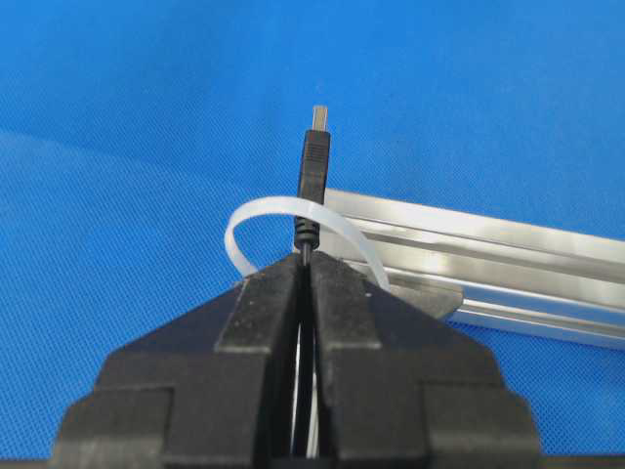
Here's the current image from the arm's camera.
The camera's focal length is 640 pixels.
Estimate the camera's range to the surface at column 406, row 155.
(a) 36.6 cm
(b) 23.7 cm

(b) 23.7 cm

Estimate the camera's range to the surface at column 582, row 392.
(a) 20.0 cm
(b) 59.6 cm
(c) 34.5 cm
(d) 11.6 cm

(a) 20.0 cm

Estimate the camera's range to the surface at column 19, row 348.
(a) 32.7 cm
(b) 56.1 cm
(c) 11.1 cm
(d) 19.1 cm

(d) 19.1 cm

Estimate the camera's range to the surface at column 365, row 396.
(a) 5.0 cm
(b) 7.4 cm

(b) 7.4 cm

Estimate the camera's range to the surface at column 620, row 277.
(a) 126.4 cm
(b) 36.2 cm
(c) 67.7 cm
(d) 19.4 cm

(d) 19.4 cm

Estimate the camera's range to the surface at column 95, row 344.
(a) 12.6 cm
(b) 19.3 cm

(b) 19.3 cm

